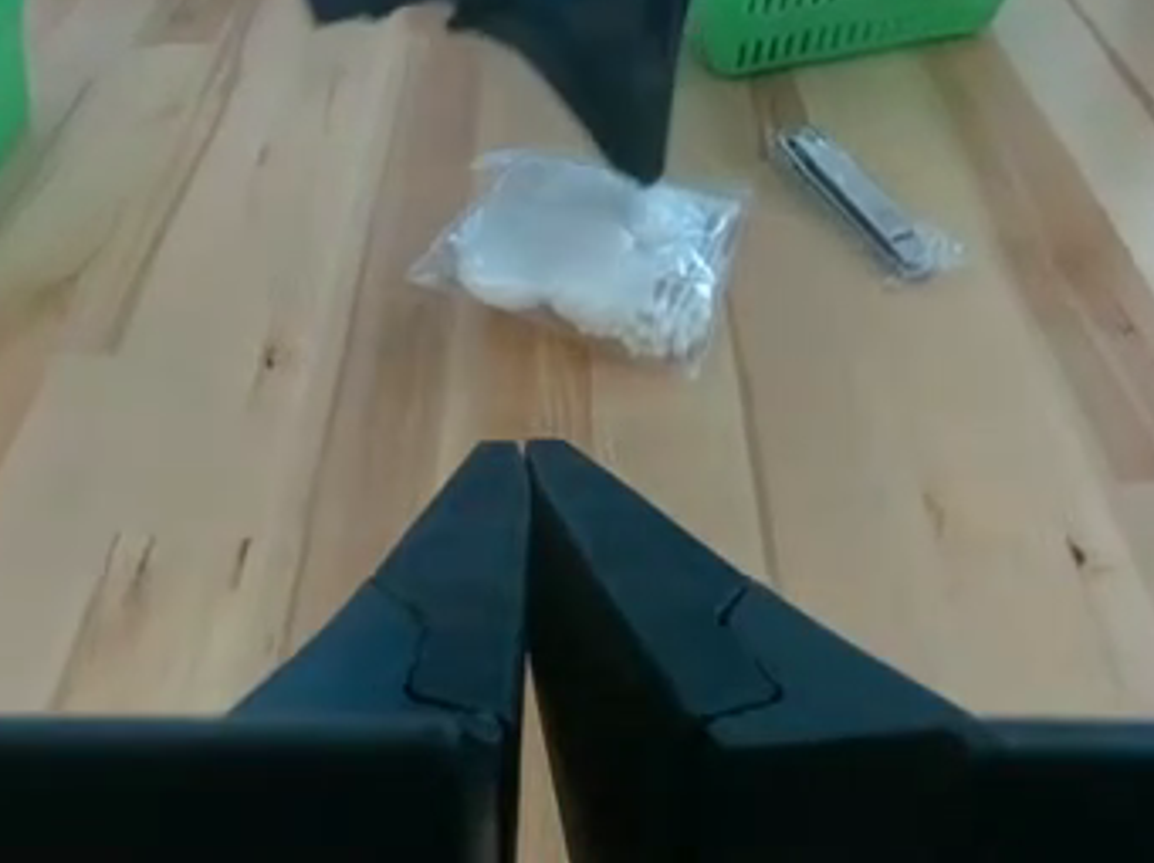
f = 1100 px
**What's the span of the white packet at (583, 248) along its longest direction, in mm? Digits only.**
90

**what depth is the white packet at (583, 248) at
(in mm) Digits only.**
342

